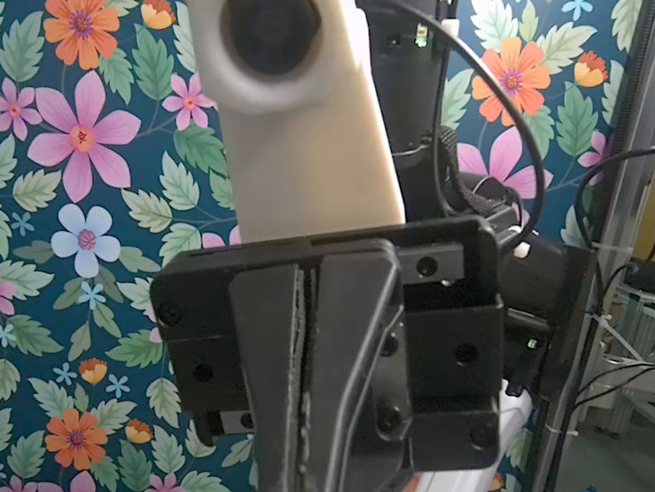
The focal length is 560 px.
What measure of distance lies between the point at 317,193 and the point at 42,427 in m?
0.738

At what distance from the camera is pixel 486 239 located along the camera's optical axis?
0.167 m

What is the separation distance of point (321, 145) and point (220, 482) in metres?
0.710

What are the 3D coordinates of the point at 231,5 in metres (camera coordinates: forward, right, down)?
(0.131, -0.022, -0.049)

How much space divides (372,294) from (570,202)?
0.657 m

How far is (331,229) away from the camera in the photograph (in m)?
0.179

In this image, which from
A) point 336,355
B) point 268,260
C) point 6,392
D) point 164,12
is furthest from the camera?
point 6,392

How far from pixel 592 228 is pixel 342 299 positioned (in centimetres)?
65.7

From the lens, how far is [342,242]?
0.540 feet

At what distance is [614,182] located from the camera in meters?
0.700

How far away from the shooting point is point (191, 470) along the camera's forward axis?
0.759m

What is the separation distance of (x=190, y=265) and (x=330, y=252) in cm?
4.3

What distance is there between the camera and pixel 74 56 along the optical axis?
67.2cm

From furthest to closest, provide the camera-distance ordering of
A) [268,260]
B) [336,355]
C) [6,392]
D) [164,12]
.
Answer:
[6,392], [164,12], [268,260], [336,355]

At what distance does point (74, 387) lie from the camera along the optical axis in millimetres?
732

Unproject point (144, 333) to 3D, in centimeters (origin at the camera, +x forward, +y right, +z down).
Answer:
(72.7, -24.9, 11.2)

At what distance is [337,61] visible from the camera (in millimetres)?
138

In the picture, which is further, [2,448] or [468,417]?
[2,448]

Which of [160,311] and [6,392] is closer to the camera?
[160,311]

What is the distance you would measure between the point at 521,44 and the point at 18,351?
2.386ft

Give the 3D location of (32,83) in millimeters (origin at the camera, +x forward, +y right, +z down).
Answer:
(673, -355, -177)

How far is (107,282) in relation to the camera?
2.343ft

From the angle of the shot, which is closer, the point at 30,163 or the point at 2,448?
the point at 30,163
